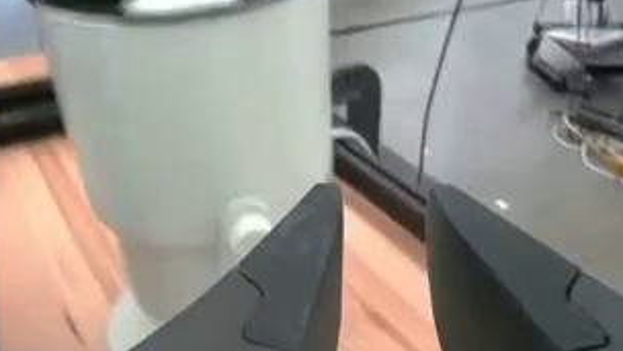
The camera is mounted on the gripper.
What's the depth of the point at 437,128 in this frame? (in m) Leave out the unit. 2.40
Is the point at 218,95 nearer the camera than the point at 609,113, or is it the reverse? point at 218,95
Estimate the camera's range to the point at 60,308. (in m) Leave out the unit. 0.36
Distance of the point at 476,87 from the lens? (in m) Leave out the unit. 2.72
Relative to the camera, is the point at 173,138 farther off than the point at 556,5? Return a boolean. False
